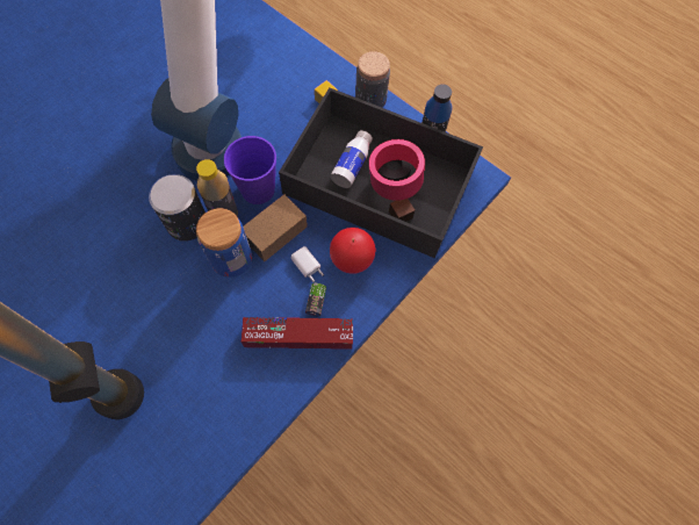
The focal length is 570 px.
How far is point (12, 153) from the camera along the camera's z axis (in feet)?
3.515

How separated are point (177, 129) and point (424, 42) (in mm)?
1693

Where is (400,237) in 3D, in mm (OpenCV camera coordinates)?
(87, -43, 995)

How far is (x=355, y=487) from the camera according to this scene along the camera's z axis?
5.616ft

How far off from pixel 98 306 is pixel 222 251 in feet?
0.836

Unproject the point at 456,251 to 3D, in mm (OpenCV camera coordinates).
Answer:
(376, -39, 2014)

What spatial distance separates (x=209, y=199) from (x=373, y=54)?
40.3 cm

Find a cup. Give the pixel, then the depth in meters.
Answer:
[252, 165], 1.032 meters

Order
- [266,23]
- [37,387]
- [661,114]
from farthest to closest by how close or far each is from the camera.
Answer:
1. [661,114]
2. [266,23]
3. [37,387]

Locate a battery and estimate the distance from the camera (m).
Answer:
[316,300], 0.946 m

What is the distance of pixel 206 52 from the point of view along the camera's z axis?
2.795ft

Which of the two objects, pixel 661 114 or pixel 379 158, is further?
pixel 661 114

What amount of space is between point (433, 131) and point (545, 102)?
1.444 metres

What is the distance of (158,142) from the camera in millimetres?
1088

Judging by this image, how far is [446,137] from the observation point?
3.354 ft

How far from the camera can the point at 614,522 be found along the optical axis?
5.551ft

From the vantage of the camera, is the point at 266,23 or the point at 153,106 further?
the point at 266,23

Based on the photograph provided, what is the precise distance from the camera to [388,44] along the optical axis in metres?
2.364

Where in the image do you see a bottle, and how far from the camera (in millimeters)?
(439, 108), 990 millimeters

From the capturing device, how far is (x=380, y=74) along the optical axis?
102.9 centimetres

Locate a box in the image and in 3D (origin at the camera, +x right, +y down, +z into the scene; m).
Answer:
[274, 228], at (-0.127, -0.058, 0.974)
